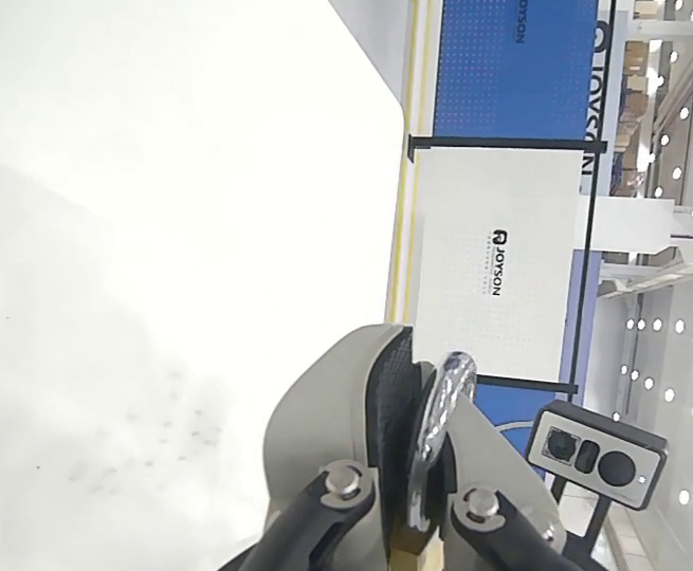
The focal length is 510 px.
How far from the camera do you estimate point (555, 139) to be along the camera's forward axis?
9.632 feet

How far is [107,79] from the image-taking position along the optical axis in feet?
0.85

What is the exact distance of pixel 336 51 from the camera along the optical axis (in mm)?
500

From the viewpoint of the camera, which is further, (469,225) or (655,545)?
(655,545)

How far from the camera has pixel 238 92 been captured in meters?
0.36

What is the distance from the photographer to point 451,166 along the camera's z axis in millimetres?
3175

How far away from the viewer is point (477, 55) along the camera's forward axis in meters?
3.10

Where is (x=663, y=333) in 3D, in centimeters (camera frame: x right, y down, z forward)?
(455.2, 62.1, 670.9)

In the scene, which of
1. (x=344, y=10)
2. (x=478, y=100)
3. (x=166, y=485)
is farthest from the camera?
(x=478, y=100)

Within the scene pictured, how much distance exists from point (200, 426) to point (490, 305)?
287.2 centimetres

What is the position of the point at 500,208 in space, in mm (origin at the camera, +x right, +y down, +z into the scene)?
(920, -462, 3047)

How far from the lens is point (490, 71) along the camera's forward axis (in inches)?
121.15

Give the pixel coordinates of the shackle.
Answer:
(443,400)

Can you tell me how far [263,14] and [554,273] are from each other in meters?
2.83

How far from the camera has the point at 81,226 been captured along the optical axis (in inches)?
9.84

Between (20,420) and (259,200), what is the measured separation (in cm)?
22.1

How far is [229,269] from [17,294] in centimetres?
15.0

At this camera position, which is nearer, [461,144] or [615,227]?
[461,144]
